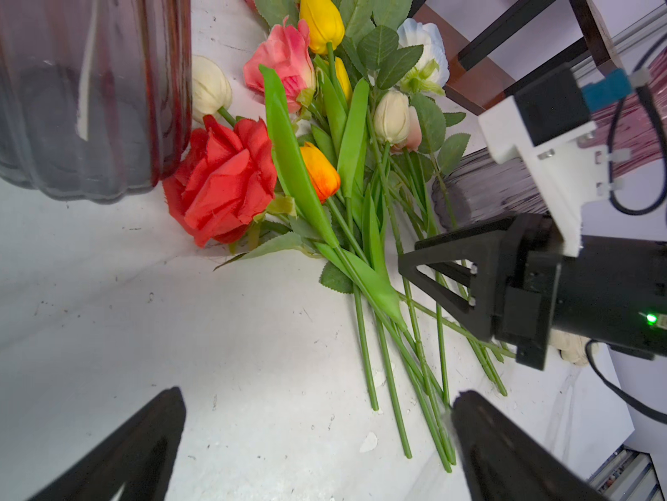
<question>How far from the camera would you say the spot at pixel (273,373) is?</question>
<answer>About 7.5 inches</answer>
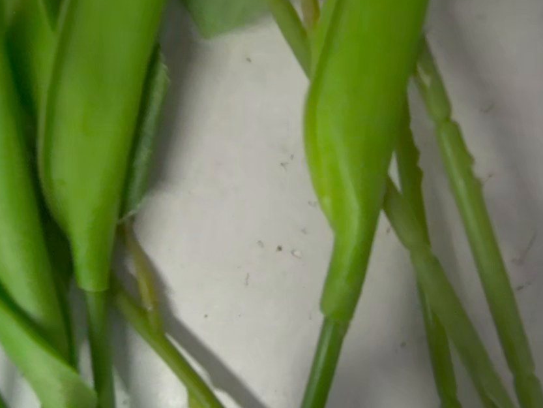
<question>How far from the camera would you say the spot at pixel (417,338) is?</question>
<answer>About 4.1 inches</answer>
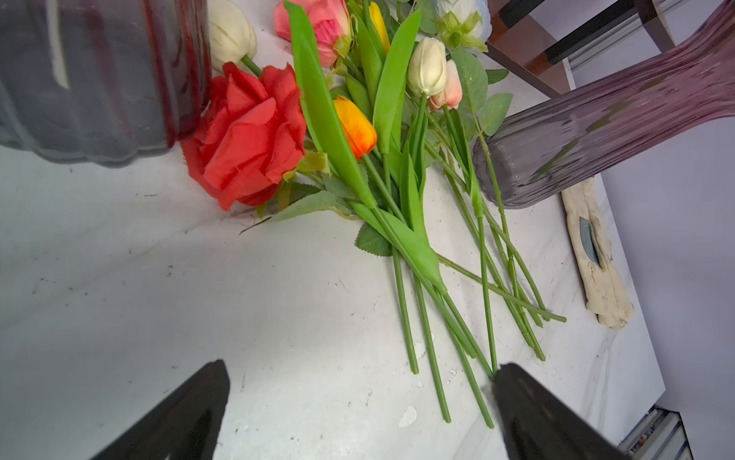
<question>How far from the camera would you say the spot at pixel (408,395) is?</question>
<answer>About 8.4 inches</answer>
